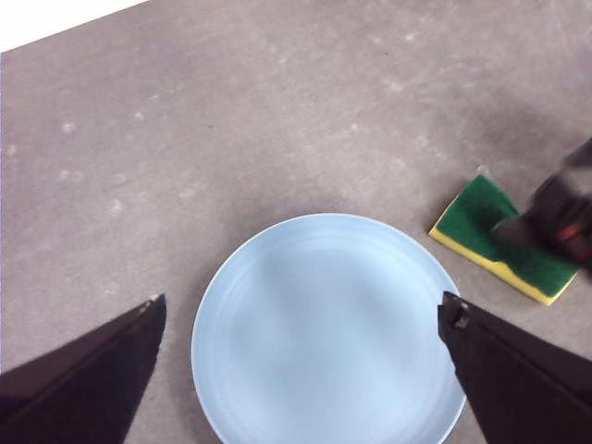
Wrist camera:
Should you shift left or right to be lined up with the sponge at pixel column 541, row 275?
Right

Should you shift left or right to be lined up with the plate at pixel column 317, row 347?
Right

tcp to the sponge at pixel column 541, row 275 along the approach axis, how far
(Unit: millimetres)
179 millimetres

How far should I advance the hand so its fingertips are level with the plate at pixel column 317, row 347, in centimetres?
15.3 centimetres

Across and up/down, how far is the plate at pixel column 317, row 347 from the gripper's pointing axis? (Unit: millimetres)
Right 11 millimetres / down 130 millimetres

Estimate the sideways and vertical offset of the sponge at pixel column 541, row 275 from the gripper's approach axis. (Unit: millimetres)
Right 185 millimetres / down 82 millimetres

